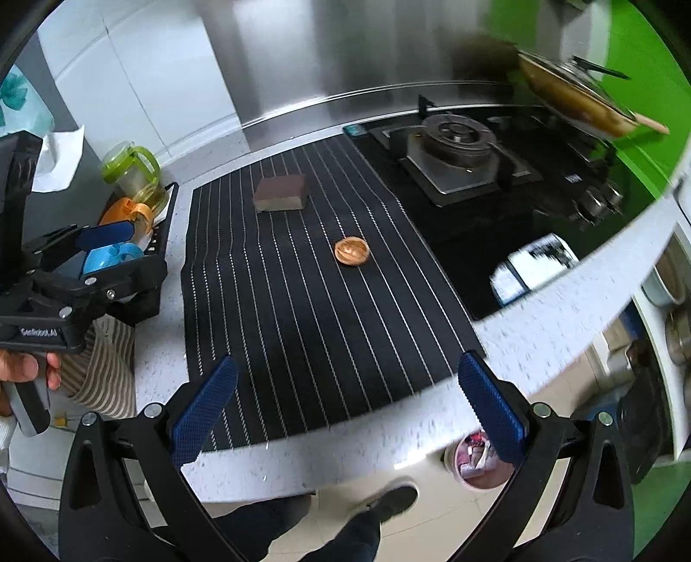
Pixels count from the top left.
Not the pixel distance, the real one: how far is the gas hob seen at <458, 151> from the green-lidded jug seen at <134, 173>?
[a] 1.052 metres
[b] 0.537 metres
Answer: [b]
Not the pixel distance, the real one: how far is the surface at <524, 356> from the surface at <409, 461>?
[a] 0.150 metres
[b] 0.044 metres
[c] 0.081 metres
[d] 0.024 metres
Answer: [a]
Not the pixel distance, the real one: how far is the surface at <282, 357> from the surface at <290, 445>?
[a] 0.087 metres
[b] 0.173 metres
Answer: [a]
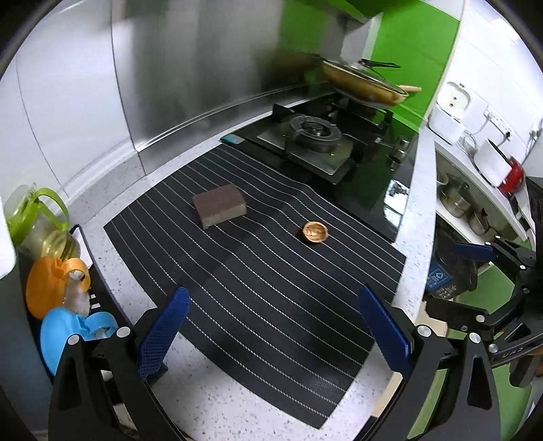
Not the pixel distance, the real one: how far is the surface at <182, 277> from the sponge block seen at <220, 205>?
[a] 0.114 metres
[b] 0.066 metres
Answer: [a]
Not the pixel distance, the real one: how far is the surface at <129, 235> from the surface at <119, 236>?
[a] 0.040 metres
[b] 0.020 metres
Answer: [b]
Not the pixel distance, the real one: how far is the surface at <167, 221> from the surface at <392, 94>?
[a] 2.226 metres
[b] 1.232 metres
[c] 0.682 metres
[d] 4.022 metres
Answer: [c]
